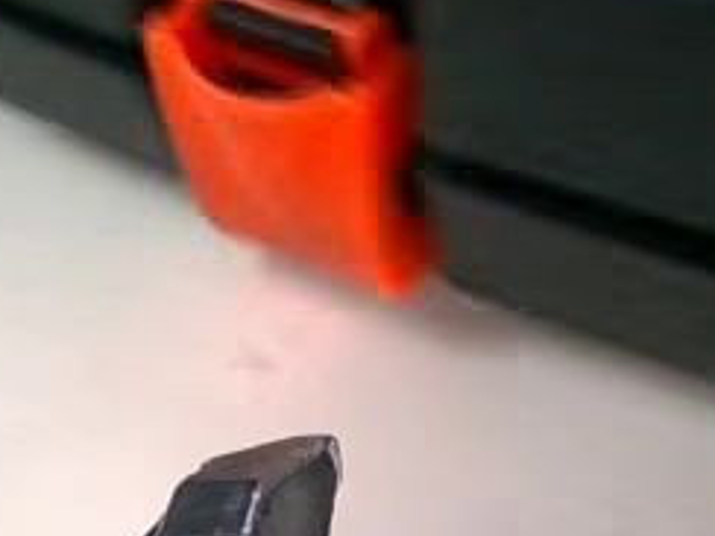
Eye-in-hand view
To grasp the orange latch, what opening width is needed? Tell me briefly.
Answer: My estimate is 3.1 centimetres.
